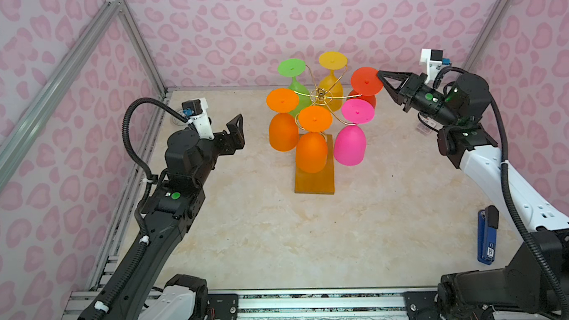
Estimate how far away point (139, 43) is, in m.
1.067
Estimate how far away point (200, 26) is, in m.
1.053
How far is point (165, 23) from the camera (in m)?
1.043
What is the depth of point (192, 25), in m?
1.052
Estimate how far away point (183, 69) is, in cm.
119.9
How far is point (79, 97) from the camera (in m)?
0.824
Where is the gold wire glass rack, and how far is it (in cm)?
(305, 183), 94.7 cm
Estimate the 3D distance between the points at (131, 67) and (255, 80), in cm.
44.1
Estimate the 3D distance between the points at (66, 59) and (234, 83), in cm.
58.9
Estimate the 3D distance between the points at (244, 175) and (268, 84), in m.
0.419
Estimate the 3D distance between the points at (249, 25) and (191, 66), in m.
0.298
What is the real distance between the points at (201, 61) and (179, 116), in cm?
60.0
